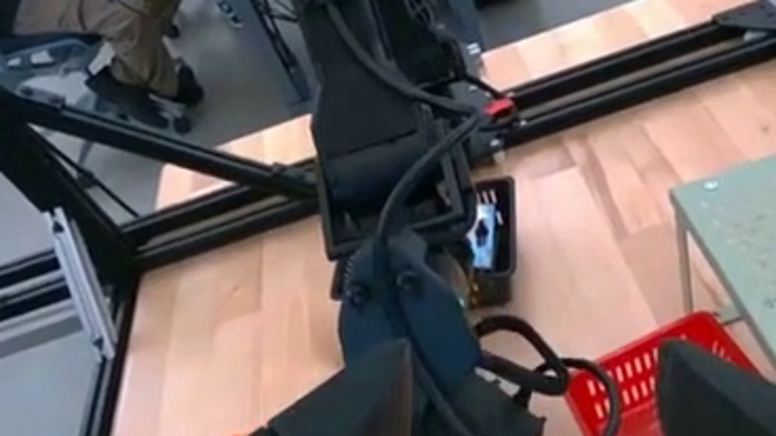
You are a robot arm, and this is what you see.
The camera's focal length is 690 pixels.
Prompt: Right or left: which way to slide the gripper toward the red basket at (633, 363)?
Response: Right.

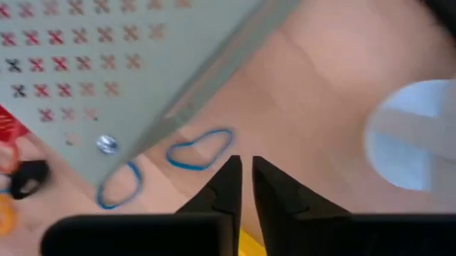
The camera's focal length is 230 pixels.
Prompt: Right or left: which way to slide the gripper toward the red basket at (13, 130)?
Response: Left.

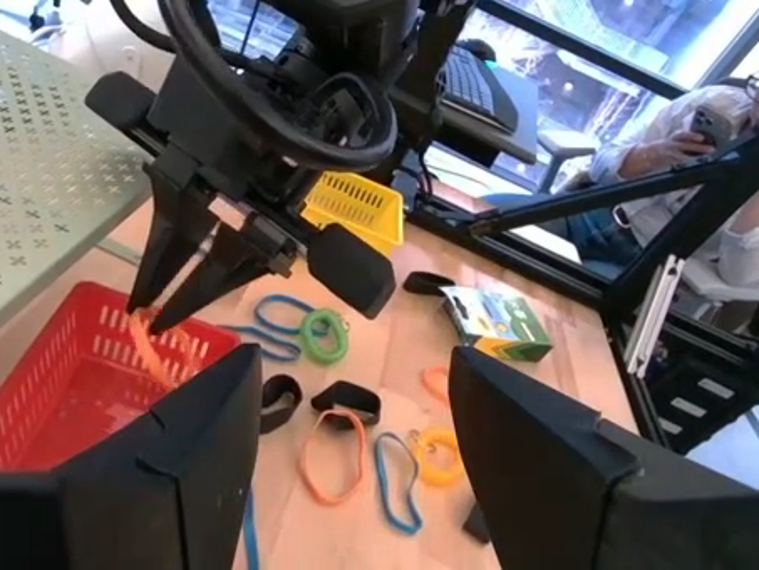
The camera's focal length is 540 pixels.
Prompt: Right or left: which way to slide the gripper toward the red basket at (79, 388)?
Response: Left.

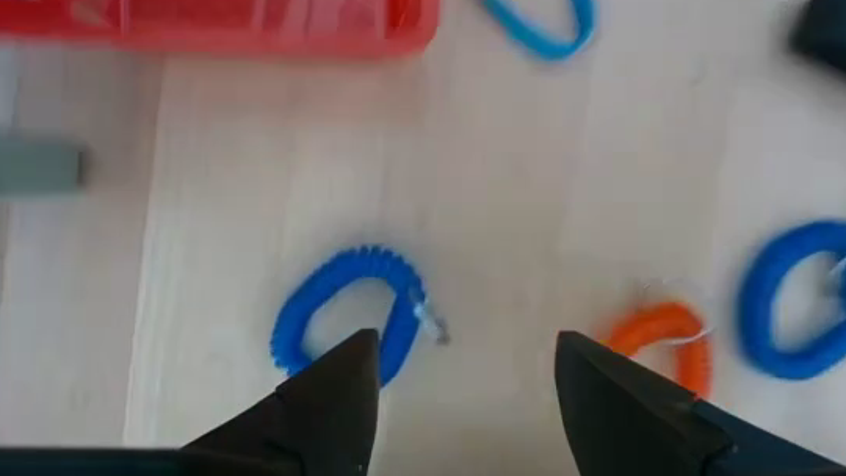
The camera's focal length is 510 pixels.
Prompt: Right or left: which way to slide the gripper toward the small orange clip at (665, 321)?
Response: Right.

